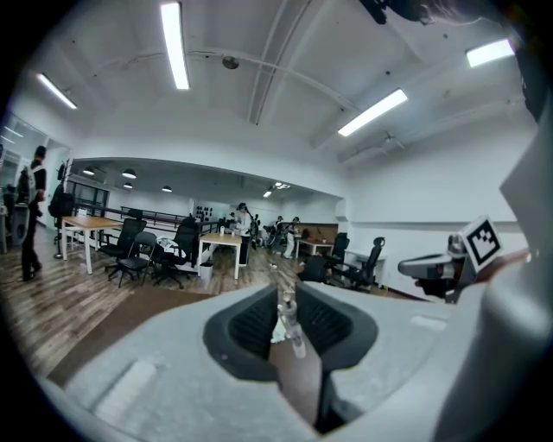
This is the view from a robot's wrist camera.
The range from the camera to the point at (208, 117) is seven feet.
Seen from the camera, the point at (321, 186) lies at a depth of ten feet.
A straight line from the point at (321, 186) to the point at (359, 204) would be four feet long.
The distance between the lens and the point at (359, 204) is ten feet.
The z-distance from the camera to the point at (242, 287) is seven feet.
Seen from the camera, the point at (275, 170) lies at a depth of nine feet.
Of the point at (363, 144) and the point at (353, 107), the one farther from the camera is the point at (363, 144).
